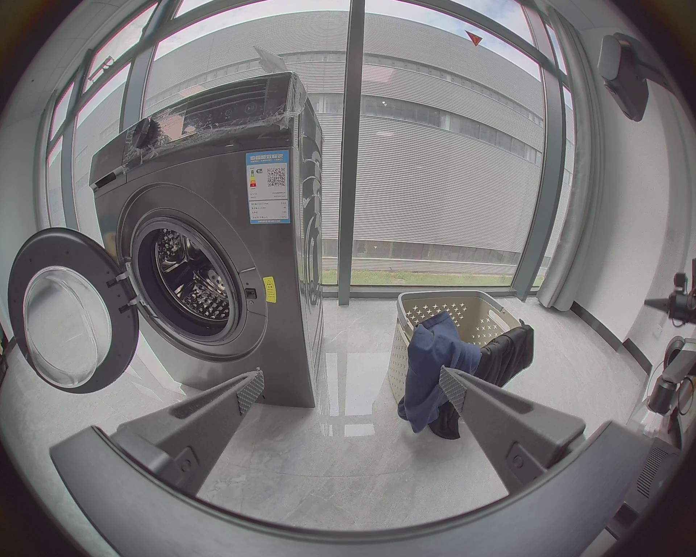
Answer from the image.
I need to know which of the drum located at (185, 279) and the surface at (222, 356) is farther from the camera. Looks like the drum located at (185, 279).
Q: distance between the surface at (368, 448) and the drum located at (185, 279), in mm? Roughly 806 millimeters in a straight line.
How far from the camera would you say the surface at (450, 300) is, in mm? It's roughly 632 millimeters from the lens.
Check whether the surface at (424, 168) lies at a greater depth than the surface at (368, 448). yes
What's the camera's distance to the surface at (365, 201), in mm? Roughly 1028 millimeters.
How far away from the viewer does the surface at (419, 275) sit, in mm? Depth: 1266 millimeters.
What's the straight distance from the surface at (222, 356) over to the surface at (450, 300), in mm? It's about 758 millimeters.
